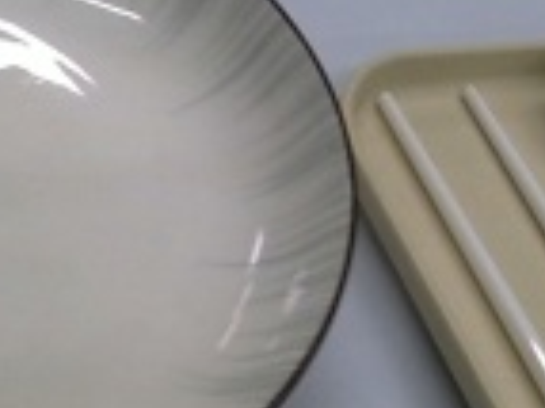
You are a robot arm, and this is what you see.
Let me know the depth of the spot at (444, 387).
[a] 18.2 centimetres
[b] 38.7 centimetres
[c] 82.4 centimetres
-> a
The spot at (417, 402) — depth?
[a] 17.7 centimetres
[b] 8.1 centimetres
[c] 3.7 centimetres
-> a
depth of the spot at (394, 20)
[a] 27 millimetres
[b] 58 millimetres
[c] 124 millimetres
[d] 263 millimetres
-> d
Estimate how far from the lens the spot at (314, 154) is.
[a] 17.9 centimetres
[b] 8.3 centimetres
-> a
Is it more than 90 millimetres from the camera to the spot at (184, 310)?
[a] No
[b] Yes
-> b
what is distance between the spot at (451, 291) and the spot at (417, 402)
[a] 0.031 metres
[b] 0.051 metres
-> a
